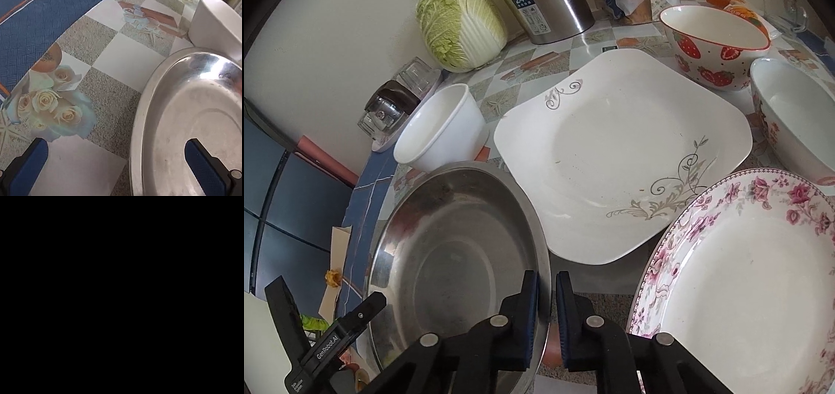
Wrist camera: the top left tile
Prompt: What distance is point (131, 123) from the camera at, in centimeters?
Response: 13.8

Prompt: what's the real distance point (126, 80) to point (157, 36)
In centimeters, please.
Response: 8.8

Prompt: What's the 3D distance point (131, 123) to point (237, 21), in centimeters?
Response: 25.0

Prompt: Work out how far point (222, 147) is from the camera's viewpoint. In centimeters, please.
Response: 15.2

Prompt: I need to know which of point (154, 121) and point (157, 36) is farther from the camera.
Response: point (157, 36)

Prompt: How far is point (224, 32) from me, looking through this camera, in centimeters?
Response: 15.5

